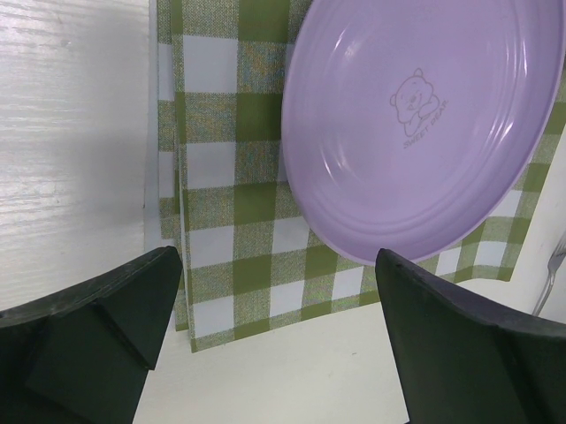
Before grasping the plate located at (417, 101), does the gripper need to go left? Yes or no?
no
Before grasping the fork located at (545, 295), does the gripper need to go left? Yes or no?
no
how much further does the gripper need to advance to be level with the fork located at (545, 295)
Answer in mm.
about 107 mm
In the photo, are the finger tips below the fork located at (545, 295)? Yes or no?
no
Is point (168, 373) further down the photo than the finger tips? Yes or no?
yes
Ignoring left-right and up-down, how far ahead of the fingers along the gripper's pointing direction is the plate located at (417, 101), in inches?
about 4.2 in
